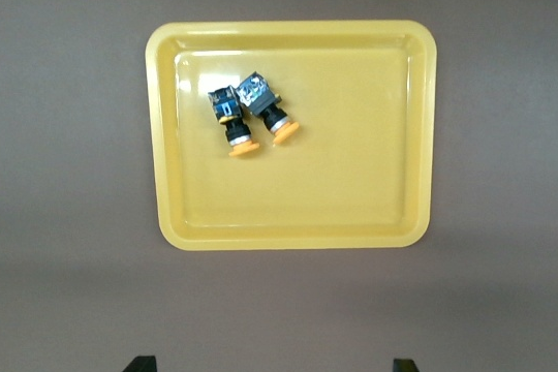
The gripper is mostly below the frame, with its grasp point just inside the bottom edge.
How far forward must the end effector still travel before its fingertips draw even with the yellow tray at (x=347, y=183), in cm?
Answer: 35.8 centimeters
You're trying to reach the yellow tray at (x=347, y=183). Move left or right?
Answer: right
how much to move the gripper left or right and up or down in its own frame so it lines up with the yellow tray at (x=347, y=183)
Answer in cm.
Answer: 6.8 centimeters to the right, 6.8 centimeters up
